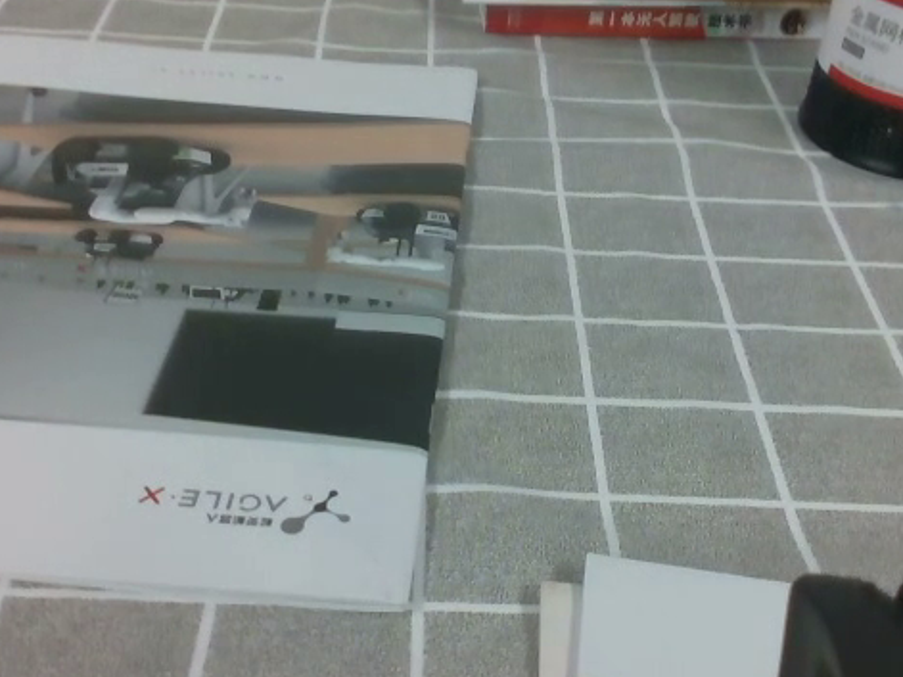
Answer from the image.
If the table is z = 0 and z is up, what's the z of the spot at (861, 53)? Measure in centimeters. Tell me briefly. It's 4.0 cm up.
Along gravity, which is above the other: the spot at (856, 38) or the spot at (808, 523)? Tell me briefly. It's the spot at (856, 38).
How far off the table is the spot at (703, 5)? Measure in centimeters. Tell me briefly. It's 1.8 cm up.
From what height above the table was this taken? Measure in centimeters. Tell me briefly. It's 21.3 cm up.
